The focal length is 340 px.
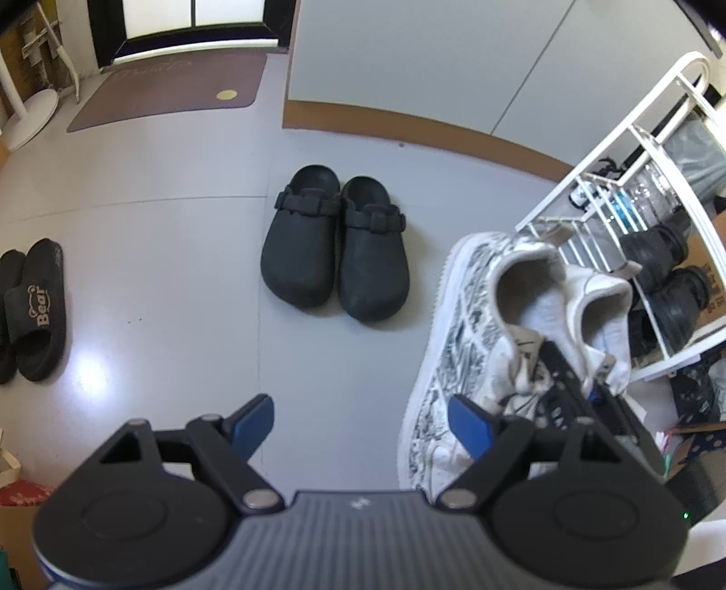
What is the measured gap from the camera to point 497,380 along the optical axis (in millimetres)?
221

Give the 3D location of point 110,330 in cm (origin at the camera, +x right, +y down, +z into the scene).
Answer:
(-40.3, 1.7, 43.1)

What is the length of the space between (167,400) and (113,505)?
44.3cm

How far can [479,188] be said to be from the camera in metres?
0.736

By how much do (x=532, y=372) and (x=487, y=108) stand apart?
2.234 feet

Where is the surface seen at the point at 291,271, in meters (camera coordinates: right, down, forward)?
(-0.100, -0.070, 0.475)

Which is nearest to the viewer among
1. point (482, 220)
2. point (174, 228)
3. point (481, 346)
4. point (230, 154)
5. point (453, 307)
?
point (481, 346)

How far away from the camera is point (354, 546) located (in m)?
0.048

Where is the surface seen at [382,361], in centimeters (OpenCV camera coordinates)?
(3.5, 6.5, 51.6)

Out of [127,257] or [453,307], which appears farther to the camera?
[127,257]

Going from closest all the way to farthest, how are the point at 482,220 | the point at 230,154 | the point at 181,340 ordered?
the point at 181,340 → the point at 230,154 → the point at 482,220

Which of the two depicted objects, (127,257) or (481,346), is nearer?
(481,346)

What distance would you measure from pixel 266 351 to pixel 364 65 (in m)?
0.572

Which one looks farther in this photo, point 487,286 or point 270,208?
point 270,208

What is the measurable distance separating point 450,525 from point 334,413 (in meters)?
0.432

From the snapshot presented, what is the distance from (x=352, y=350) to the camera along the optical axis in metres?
0.512

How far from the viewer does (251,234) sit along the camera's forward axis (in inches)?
21.67

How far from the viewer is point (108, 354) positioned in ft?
1.370

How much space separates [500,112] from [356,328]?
0.613 m

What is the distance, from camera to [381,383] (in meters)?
0.502

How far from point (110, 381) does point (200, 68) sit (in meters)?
0.943

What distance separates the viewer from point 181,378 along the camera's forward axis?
43.6cm

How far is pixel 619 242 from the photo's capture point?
0.451m
